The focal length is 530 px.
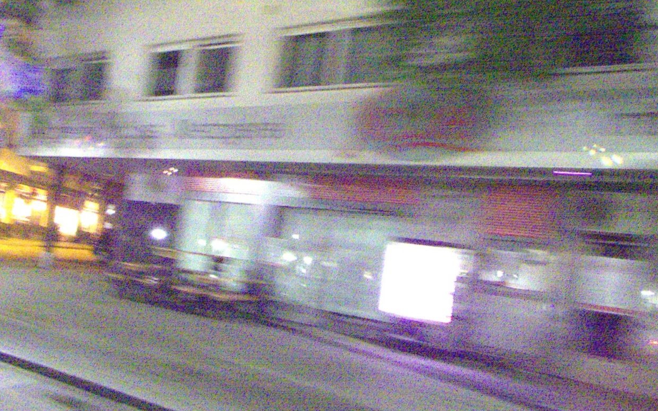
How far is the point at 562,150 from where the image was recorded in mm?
8380

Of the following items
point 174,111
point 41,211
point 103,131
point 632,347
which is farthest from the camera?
point 41,211

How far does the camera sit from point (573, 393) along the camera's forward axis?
750 centimetres

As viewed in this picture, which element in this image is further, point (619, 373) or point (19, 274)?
point (19, 274)

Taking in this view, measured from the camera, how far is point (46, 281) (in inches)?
471

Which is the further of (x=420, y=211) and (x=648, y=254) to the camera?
(x=420, y=211)

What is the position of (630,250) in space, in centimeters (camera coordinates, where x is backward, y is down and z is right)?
(-849, 69, 471)

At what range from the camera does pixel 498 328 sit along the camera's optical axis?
935 cm

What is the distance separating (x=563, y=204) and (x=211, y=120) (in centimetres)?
735

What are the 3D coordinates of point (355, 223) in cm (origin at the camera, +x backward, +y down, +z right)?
(-1132, 37, 57)

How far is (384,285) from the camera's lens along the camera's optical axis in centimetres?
1079

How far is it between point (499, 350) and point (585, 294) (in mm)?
1663

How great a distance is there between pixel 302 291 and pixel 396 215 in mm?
2773

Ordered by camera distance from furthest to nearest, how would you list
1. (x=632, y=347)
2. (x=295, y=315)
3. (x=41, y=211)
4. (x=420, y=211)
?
(x=41, y=211)
(x=295, y=315)
(x=420, y=211)
(x=632, y=347)

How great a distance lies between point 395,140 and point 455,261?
236 centimetres

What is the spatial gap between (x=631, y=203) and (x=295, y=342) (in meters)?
5.51

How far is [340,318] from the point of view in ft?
35.4

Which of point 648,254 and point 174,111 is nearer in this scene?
point 648,254

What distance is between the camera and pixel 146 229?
13.4 metres

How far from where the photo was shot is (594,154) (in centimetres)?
817

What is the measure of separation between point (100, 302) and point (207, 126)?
440cm

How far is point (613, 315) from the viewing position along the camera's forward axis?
27.6 feet

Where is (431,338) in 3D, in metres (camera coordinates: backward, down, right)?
(-8.85, 2.18, 1.73)
